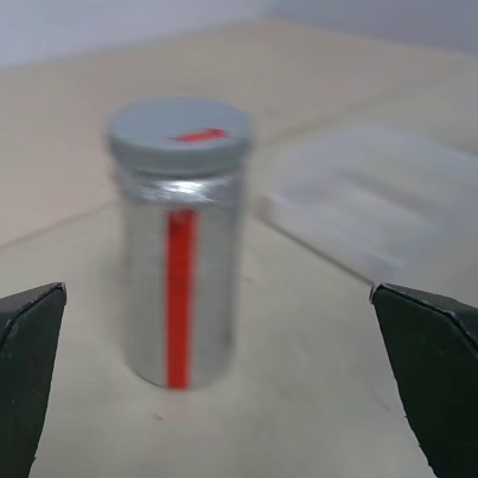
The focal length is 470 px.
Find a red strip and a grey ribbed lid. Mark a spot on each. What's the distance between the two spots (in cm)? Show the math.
Red strip: pixel (182, 222), depth ≈ 15.0 cm
Grey ribbed lid: pixel (179, 134), depth ≈ 14.3 cm
Gap in the image plane ≈ 2.6 cm
Depth gap = 15.0 - 14.3 = 0.7 cm
Distance = √(gap in the image plane² + depth gap²) = √(2.6² + 0.7²) = 2.7 cm
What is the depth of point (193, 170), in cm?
14.0
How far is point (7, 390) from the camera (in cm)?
7.0
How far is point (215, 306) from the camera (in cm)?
17.5
